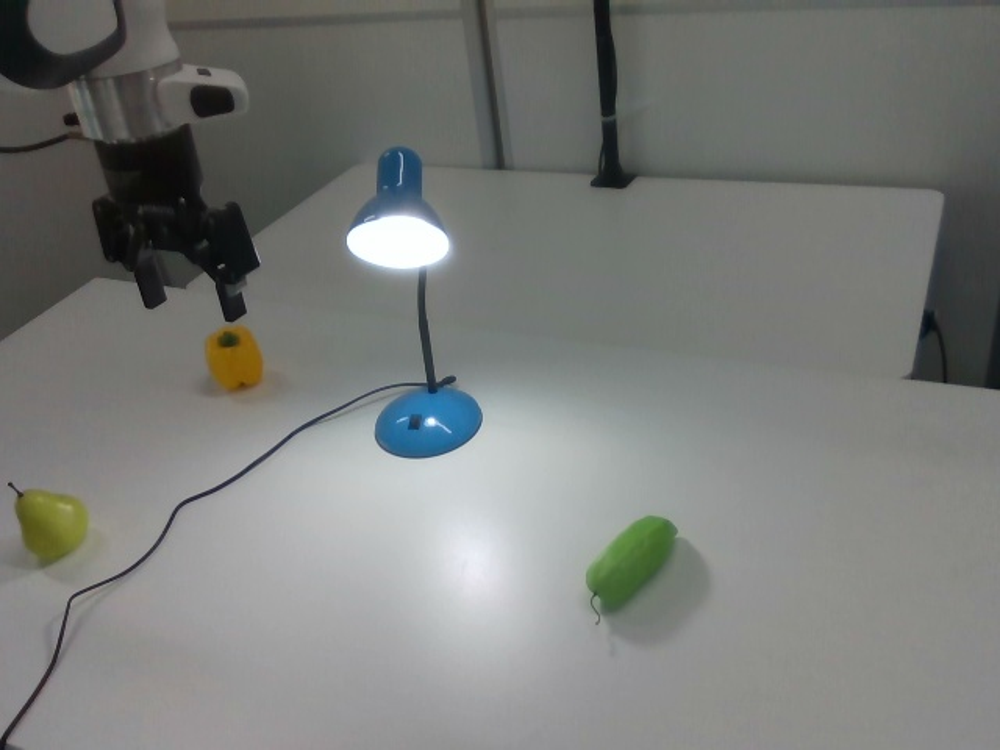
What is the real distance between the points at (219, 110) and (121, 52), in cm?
8.2
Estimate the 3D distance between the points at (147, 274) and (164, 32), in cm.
22.1
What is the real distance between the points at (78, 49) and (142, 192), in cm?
13.8
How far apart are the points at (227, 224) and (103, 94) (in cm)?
13.0
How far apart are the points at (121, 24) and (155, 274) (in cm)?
24.8
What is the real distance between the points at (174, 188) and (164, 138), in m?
0.044
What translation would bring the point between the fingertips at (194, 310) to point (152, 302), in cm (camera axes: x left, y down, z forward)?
4.2, -0.8, 1.1
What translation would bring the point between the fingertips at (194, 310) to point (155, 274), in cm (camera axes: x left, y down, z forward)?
3.8, -3.3, 1.0
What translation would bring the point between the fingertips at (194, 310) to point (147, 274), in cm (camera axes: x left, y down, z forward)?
4.2, -3.2, 0.1
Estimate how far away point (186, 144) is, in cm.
75.8
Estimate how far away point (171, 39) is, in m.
0.728
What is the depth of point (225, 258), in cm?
77.6
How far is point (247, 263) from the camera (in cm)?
79.2
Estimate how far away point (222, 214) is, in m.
0.762
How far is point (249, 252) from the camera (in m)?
0.790
